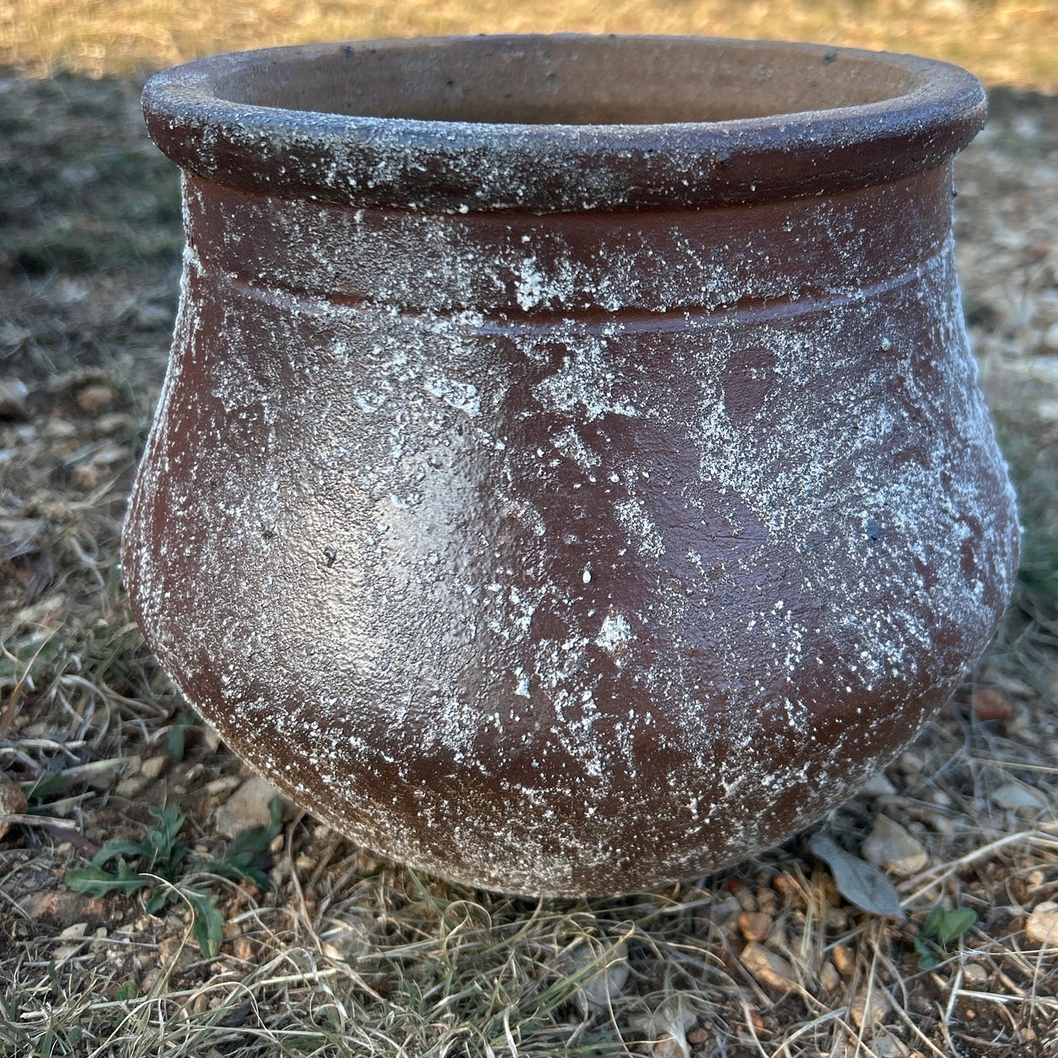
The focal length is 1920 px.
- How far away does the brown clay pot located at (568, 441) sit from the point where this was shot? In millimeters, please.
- Along the camera's viewing axis, the brown clay pot located at (568, 441) is 560 millimeters out.
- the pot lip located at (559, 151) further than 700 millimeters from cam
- no
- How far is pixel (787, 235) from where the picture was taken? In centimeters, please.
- Pixel (787, 235) sits 56.2 centimeters from the camera.
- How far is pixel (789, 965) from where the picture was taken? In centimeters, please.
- The depth of pixel (789, 965) is 68.5 centimeters.
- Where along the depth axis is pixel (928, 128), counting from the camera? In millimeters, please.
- The distance from the camera to pixel (928, 128) is 576 millimeters.
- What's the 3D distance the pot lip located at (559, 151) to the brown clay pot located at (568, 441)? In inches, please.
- The Euclidean distance from the pot lip located at (559, 151) to the brown clay pot located at (568, 441) measures 3.4 inches.
